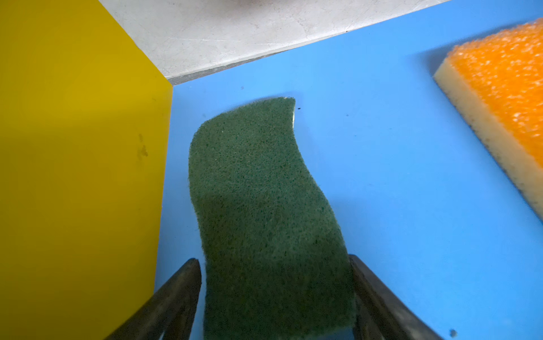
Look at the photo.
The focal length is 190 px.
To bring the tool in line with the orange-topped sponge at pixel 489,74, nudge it right.
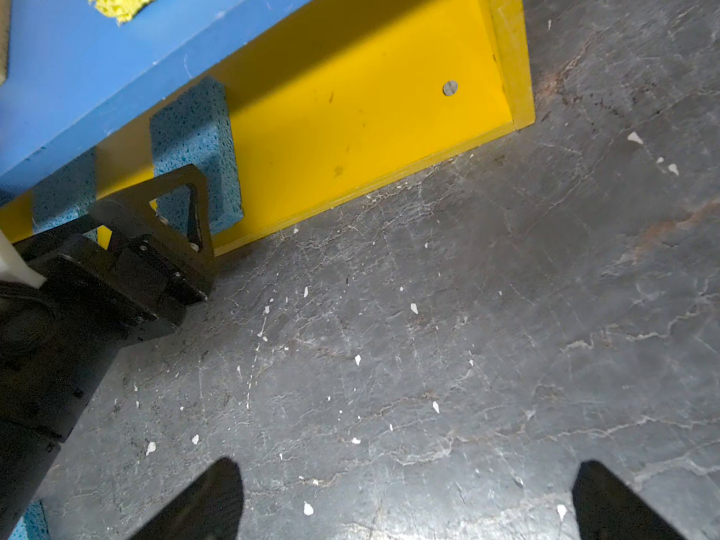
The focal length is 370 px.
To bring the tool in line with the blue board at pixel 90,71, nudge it left.
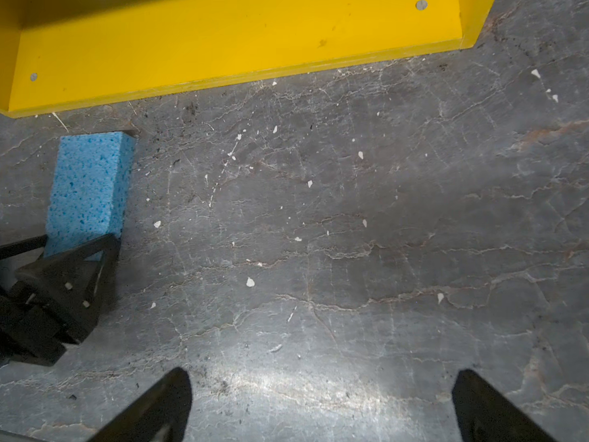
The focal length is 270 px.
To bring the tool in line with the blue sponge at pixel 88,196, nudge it left.
